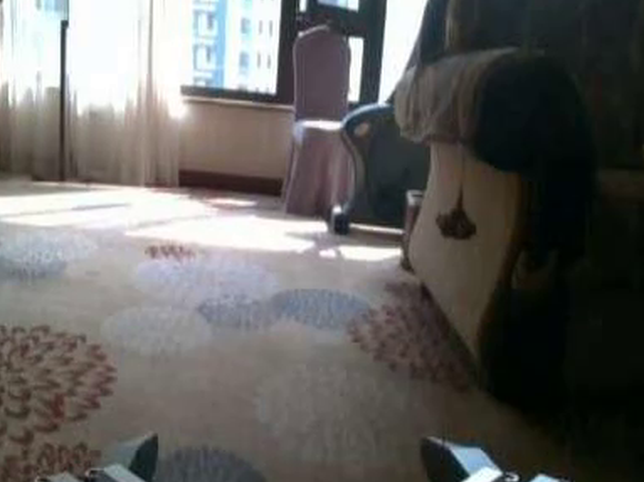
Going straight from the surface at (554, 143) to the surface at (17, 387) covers 1.33 m.
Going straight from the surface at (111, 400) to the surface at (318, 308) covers 0.87 m.
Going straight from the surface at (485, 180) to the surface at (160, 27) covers 2.85 m.
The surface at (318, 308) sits 1.93 m from the camera.
